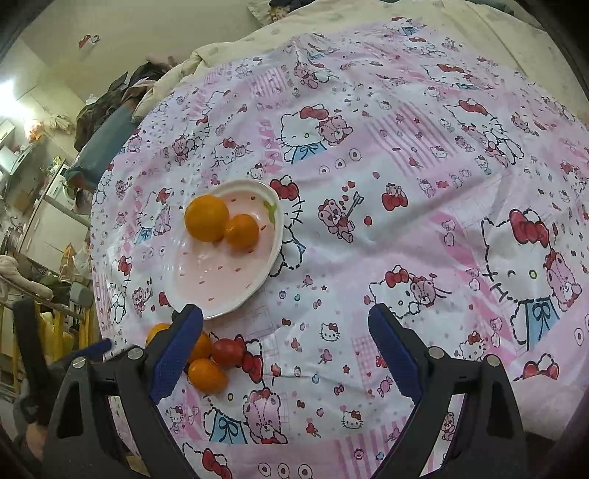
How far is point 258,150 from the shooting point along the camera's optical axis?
0.356 m

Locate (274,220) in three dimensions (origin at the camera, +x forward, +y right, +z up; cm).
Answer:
(26.3, -1.3, 2.9)

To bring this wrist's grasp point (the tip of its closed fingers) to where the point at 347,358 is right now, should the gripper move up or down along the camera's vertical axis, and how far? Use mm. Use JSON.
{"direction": "down", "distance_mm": 59}

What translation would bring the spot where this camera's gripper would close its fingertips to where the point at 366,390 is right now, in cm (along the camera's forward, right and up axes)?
(1.9, 6.4, -8.0)

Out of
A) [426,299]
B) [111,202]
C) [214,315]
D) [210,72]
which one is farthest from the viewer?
[210,72]

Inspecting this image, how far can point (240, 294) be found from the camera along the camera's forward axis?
0.241 m

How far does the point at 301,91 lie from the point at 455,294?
0.409 metres

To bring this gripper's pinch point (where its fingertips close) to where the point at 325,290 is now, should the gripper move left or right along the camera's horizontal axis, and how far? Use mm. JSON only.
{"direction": "right", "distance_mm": 38}

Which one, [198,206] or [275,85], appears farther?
[275,85]

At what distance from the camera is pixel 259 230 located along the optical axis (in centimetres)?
28.6

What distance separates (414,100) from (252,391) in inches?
16.39

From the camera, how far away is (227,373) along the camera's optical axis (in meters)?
0.216

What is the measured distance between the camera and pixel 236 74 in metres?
0.533

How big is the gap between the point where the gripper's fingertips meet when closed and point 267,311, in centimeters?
10.2

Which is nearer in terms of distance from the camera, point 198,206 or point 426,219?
point 426,219

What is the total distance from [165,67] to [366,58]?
1168 millimetres

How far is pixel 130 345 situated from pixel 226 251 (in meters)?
0.228

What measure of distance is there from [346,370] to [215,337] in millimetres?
157

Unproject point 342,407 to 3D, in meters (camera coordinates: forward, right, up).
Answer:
(0.147, 0.046, -0.133)

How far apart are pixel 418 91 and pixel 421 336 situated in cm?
34.8

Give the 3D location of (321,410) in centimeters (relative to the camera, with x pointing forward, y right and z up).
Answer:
(15.1, 3.0, -13.7)

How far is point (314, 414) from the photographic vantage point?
15.0cm

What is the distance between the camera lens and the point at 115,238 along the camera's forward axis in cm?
40.8

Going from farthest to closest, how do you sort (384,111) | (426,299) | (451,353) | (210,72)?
(210,72), (384,111), (426,299), (451,353)

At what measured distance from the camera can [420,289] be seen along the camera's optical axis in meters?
0.174

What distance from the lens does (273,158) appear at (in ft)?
1.064
